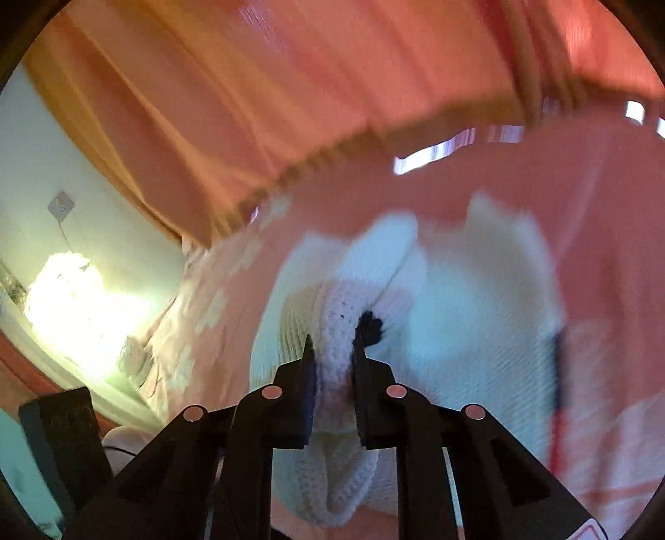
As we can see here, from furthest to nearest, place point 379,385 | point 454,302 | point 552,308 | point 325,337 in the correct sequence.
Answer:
point 454,302 → point 552,308 → point 325,337 → point 379,385

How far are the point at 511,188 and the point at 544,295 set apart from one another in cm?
17.0

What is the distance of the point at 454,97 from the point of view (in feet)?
1.02

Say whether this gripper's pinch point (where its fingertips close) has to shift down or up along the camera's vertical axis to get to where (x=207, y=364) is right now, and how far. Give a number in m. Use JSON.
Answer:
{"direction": "down", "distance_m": 0.111}

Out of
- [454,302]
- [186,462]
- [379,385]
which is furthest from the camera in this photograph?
[454,302]

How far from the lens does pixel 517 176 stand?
0.27 meters

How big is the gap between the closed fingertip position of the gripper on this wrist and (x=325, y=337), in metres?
0.02

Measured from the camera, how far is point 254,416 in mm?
66

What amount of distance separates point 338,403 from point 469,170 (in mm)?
381

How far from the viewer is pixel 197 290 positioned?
0.65 m

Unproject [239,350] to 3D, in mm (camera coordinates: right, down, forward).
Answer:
(-147, 106, 363)

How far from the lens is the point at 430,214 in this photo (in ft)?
1.05

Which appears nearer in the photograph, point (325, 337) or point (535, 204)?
point (325, 337)

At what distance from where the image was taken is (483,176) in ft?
1.00

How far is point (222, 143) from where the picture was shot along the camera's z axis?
0.49 meters

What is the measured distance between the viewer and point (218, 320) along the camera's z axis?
1.526 ft

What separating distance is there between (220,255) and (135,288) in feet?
1.31

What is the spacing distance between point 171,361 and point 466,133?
2.541 ft

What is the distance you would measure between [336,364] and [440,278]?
0.18m

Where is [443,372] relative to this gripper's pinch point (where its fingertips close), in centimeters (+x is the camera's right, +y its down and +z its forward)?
(8.5, 3.7, 5.5)

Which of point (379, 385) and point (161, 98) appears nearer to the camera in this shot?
point (379, 385)

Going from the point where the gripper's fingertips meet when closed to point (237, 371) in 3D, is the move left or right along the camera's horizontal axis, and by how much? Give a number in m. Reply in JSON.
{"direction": "left", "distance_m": 0.141}

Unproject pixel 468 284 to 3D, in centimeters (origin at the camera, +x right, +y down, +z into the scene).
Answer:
(12.5, 0.3, 22.2)

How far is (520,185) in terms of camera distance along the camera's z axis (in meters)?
0.25

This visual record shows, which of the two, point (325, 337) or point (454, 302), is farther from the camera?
point (454, 302)

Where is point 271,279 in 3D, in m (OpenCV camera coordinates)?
(-0.114, -0.003, 0.444)

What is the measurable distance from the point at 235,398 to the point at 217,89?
1.903 feet
